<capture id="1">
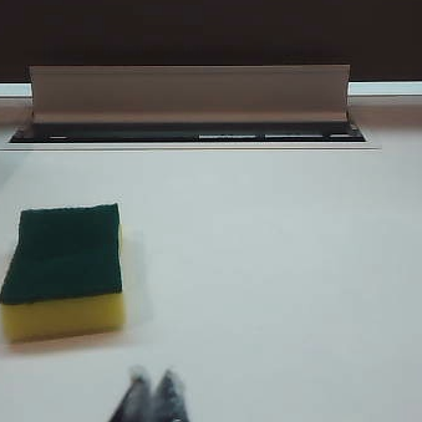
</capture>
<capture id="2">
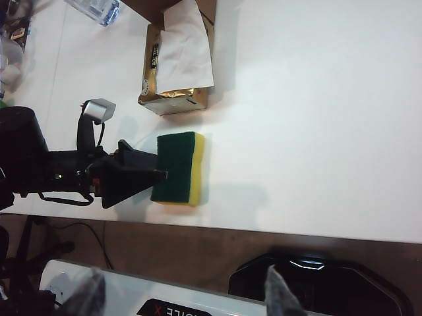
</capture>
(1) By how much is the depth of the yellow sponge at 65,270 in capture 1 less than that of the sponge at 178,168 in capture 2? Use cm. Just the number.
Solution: 8.1
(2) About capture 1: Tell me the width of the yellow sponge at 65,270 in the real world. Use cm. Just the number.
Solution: 6.9
